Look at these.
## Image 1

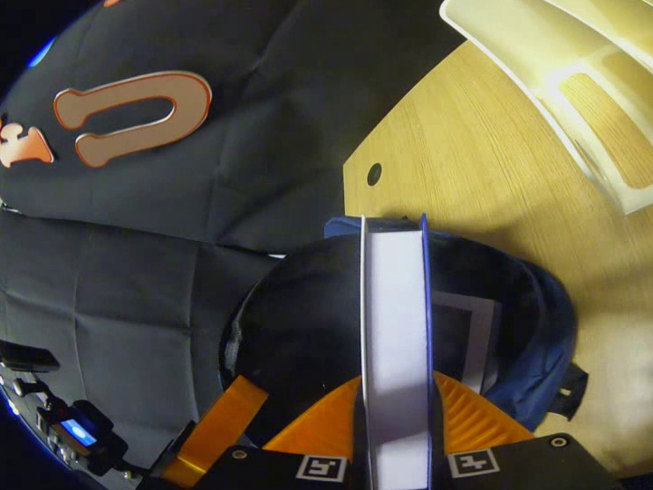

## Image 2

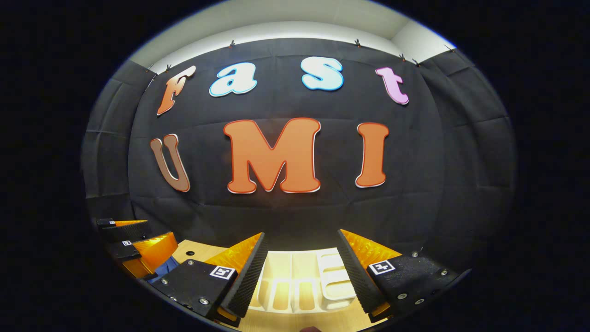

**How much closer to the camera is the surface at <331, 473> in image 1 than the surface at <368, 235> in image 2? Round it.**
52 centimetres

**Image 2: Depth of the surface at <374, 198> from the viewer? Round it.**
around 54 centimetres

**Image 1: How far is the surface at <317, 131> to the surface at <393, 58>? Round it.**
around 25 centimetres

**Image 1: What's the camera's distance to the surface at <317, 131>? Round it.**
around 61 centimetres

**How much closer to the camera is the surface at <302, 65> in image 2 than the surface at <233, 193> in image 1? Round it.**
26 centimetres

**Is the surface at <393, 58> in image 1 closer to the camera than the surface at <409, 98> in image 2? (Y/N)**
Y

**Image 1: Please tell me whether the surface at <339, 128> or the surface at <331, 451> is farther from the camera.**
the surface at <339, 128>

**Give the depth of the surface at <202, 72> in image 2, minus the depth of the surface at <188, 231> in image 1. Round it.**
-35 centimetres

